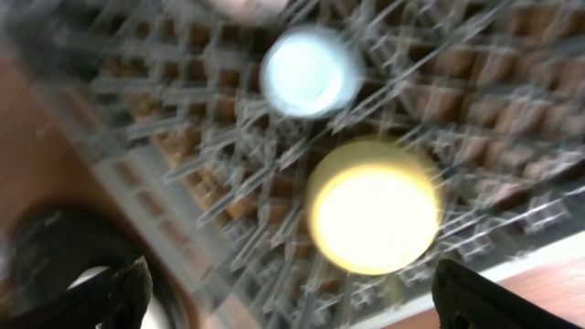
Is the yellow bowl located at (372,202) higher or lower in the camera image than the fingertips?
Higher
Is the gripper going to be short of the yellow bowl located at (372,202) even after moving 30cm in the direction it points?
no
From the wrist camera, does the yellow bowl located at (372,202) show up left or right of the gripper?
Right!
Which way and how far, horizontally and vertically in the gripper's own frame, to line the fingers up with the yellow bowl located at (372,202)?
Right 6.4cm, then down 5.3cm
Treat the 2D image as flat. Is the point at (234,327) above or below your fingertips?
Below
